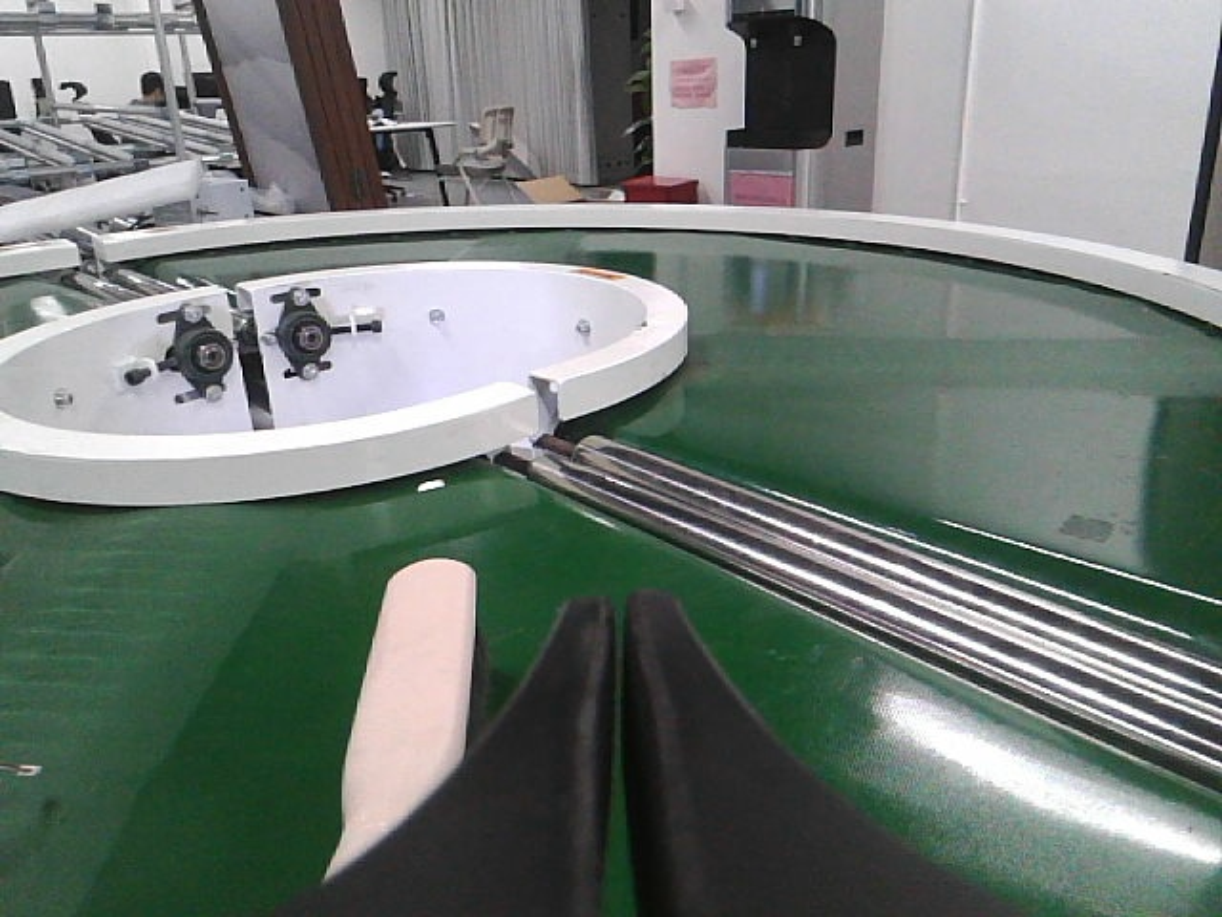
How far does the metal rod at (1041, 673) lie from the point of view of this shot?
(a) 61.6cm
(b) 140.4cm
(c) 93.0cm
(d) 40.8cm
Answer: (d)
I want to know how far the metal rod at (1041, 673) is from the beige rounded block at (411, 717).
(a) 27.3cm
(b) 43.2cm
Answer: (a)
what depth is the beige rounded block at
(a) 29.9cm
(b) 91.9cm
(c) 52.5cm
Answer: (a)
